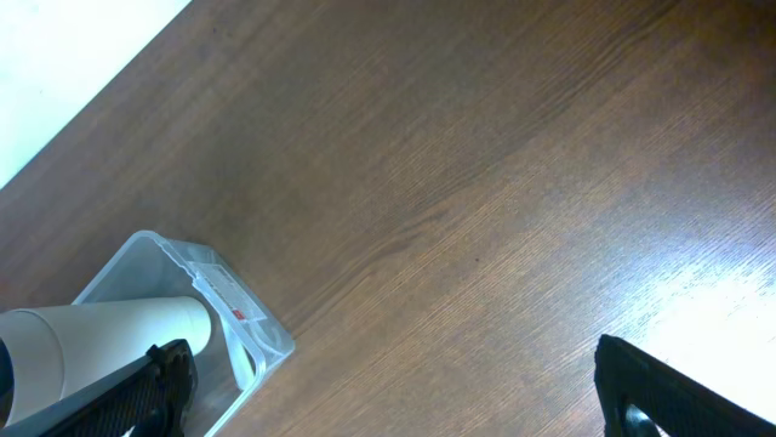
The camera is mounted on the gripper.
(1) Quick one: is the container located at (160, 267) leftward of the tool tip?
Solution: yes
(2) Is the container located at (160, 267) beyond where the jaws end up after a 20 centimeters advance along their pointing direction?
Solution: yes
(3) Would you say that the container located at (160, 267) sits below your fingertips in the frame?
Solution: no
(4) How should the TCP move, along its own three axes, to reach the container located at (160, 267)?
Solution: left 24.9 centimeters; down 15.9 centimeters; forward 29.6 centimeters
